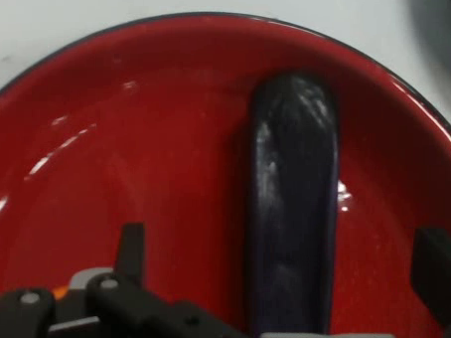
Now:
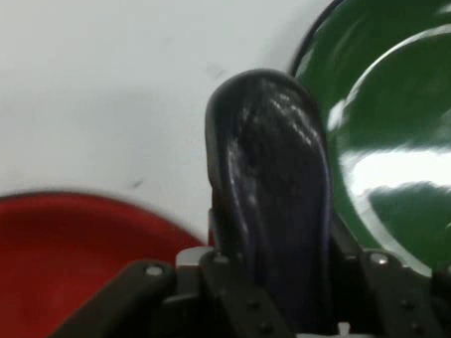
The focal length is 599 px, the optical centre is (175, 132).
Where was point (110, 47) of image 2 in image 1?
out of view
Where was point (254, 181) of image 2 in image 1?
moved
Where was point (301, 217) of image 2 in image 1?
moved
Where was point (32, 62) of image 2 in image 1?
out of view
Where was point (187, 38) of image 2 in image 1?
out of view
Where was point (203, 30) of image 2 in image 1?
out of view
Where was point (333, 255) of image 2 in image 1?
on the gripper
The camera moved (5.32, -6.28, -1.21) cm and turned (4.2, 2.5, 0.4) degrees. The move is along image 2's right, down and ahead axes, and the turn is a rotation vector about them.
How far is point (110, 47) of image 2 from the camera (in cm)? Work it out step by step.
Match in image 1: out of view, so can't triangulate
Estimated depth ≈ 34.2 cm
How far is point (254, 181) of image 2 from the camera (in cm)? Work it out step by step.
Match in image 1: it moved, so can't triangulate
Estimated depth ≈ 15.5 cm
